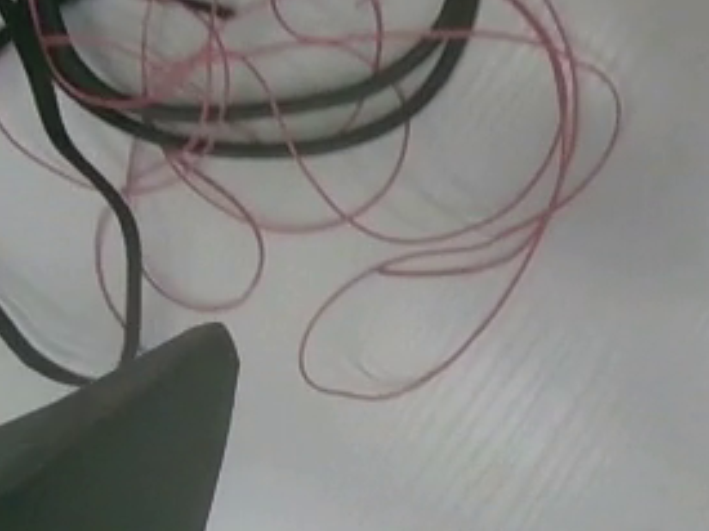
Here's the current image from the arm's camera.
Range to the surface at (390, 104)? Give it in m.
Roughly 0.316 m from the viewpoint.
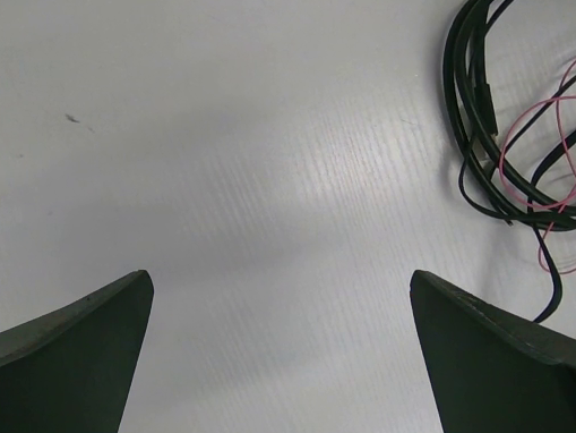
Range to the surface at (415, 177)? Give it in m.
Roughly 0.243 m from the viewpoint.
